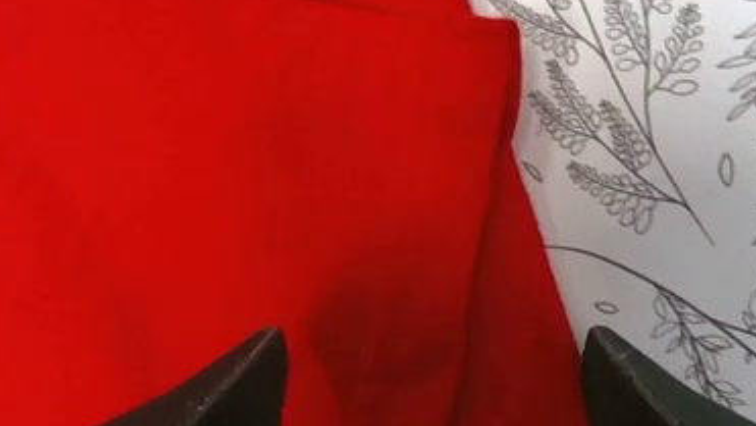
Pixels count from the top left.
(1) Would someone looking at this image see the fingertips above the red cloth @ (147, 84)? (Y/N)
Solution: N
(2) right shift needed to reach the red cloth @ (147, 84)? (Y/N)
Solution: N
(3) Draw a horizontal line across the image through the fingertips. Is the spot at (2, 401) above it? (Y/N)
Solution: N
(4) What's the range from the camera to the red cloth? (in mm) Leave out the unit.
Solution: 173
